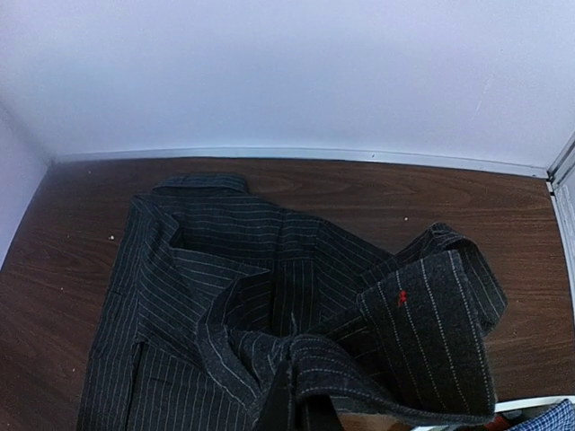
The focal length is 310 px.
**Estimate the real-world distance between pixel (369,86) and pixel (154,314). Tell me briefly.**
Between pixel (369,86) and pixel (154,314), the distance is 43.3cm.

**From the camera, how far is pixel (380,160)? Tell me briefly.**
Pixel (380,160) is at a depth of 47.1cm.

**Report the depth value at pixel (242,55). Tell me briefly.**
The camera's distance to pixel (242,55) comes out to 37.4cm.

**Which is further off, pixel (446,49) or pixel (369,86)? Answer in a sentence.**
Checking pixel (446,49) against pixel (369,86), the farther from the camera turns out to be pixel (369,86).

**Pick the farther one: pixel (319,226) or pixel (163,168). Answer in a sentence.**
Of pixel (319,226) and pixel (163,168), the one sitting further away is pixel (163,168).

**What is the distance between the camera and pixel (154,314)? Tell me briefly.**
The distance from the camera to pixel (154,314) is 38.0cm.

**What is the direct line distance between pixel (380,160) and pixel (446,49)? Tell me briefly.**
Between pixel (380,160) and pixel (446,49), the distance is 20.7cm.

